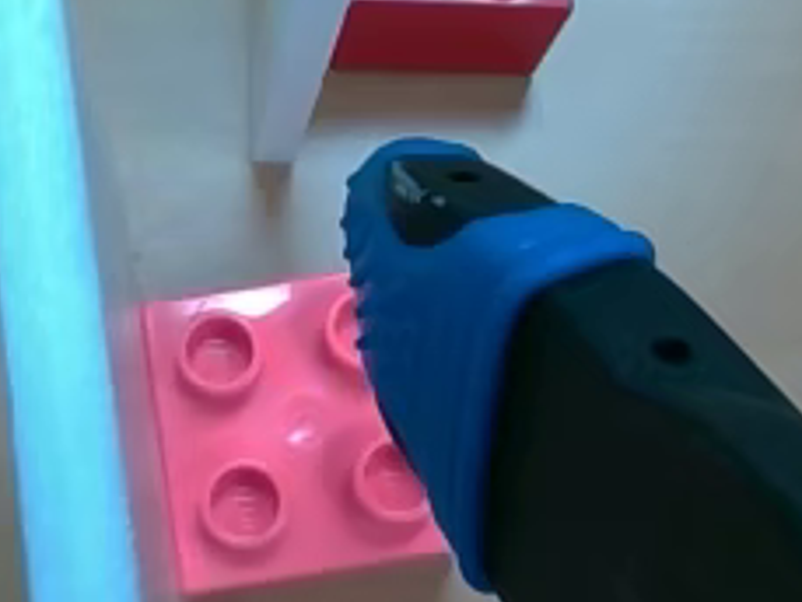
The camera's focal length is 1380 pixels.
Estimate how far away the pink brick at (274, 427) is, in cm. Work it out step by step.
True span ≈ 3.3 cm
Opposite edges: (249, 288), (301, 577)
Span in pixels = √((301 - 249)² + (577 - 288)²) = 294 px
Distance from the camera = focal length · true span / span in pixels = 1380 · 3.3 / 294 = 15.5 cm
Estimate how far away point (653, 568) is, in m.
0.069
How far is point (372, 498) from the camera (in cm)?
15.2
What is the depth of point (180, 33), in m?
0.187
